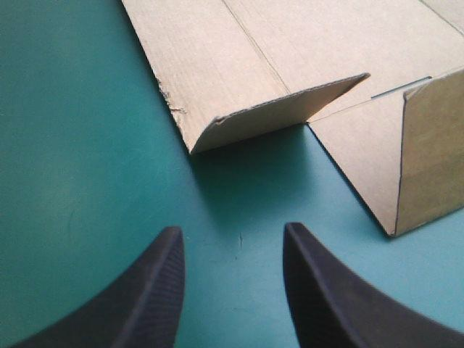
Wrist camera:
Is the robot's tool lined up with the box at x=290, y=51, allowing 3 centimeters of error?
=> No.
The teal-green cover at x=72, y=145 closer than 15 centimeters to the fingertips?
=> No.
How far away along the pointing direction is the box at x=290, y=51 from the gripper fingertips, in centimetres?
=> About 23.2 centimeters.
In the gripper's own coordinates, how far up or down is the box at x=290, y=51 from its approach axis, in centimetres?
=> 4.5 centimeters up.
